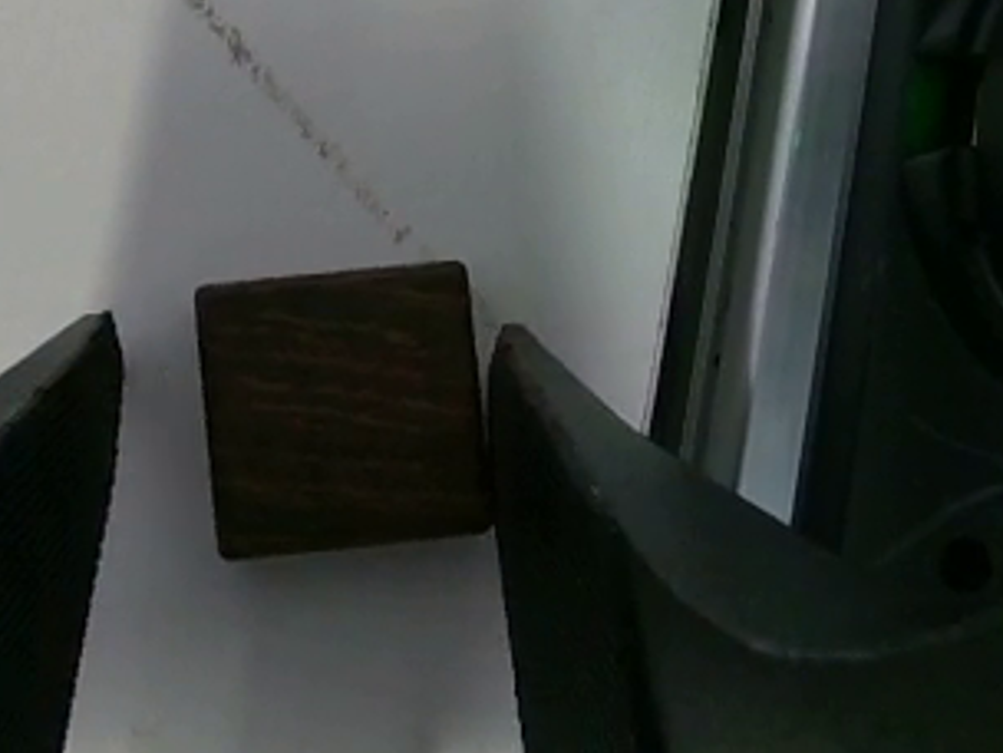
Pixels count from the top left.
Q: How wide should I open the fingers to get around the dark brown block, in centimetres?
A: around 2.9 centimetres
